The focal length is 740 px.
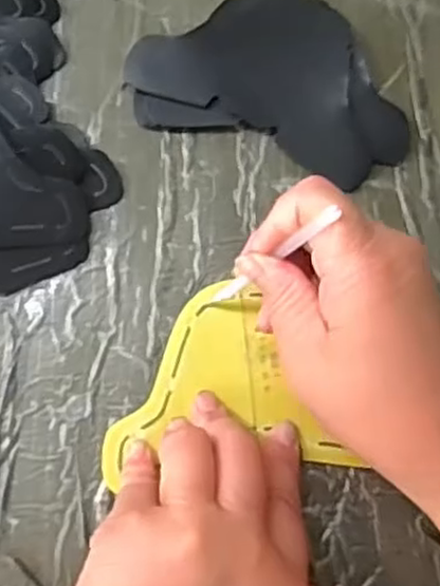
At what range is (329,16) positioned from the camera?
0.384 m

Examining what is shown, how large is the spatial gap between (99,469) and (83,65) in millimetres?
204

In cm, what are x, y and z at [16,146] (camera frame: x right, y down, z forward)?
(-9.7, -7.0, 34.6)

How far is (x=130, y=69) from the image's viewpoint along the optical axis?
37.9 centimetres

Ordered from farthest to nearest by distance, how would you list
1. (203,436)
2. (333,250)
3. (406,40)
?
(406,40), (203,436), (333,250)

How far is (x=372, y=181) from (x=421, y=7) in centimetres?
10.8

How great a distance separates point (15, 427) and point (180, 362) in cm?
8.0

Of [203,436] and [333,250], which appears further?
[203,436]

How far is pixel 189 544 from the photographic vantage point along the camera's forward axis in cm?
27.0

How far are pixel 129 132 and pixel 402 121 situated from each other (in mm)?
144

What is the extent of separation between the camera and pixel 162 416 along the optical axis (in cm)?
35.1

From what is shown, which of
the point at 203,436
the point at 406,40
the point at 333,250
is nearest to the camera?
the point at 333,250

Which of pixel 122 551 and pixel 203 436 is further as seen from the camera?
pixel 203 436

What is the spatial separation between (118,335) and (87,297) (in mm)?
24

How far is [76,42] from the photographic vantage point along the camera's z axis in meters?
0.387

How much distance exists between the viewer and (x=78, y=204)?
36.0cm

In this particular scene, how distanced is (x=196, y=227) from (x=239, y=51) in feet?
0.325

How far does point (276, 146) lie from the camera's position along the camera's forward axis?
1.246ft

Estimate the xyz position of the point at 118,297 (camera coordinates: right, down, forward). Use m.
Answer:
(-0.049, 0.001, 0.362)

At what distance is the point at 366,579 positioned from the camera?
1.128ft

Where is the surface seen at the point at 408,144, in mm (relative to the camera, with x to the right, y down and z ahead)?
(99, -79, 385)

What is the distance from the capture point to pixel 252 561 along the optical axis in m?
0.278
